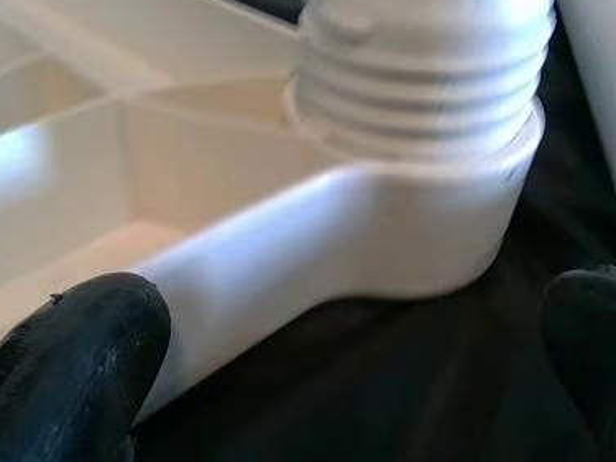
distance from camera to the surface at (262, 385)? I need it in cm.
The surface at (262, 385) sits 12.5 centimetres from the camera.

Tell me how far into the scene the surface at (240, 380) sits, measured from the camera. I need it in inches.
Looking through the camera, the surface at (240, 380) is about 5.0 inches away.

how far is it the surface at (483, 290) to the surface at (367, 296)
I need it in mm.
Measured point to point, the surface at (483, 290) and the surface at (367, 296) are 26 millimetres apart.

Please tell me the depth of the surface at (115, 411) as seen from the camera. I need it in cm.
The surface at (115, 411) has a depth from the camera of 7.6 centimetres.

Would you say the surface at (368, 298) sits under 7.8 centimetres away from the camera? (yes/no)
No

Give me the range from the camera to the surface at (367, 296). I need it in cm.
Measured from the camera, the surface at (367, 296) is 14.3 centimetres away.

